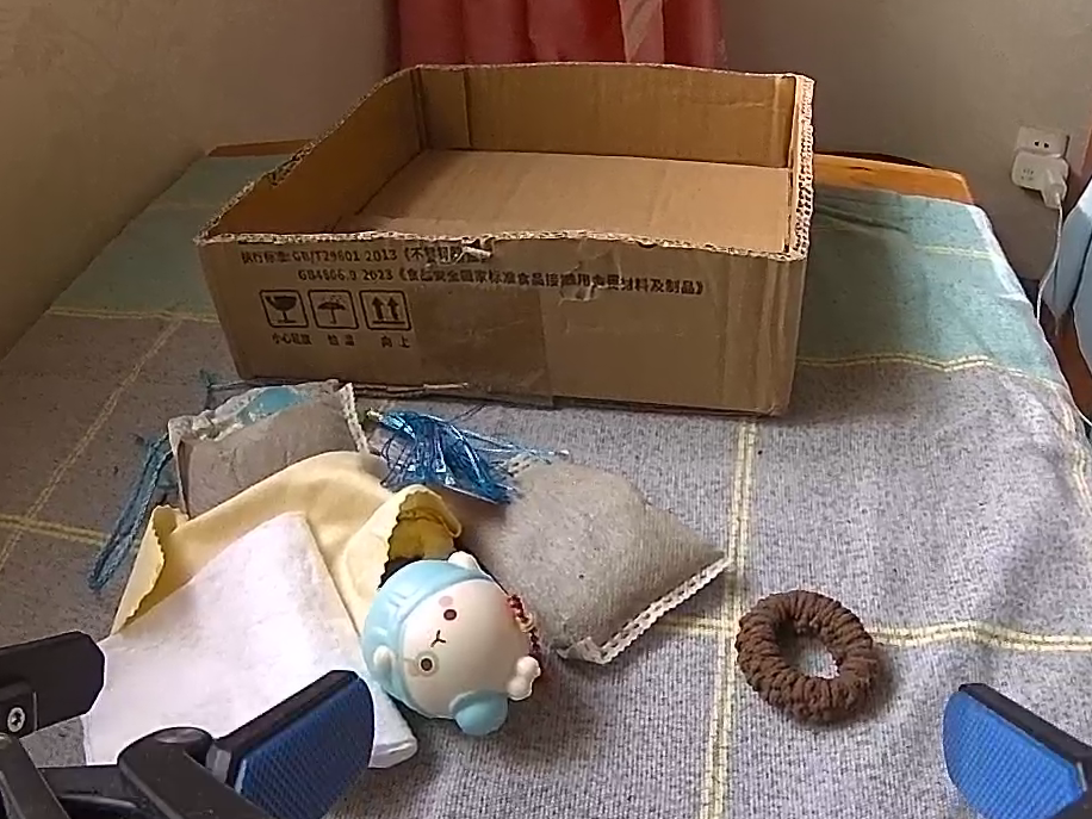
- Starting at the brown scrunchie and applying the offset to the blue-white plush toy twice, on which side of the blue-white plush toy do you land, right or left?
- left
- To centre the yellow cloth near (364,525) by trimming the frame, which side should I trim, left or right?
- right
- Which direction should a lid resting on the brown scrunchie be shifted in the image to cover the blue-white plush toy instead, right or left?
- left
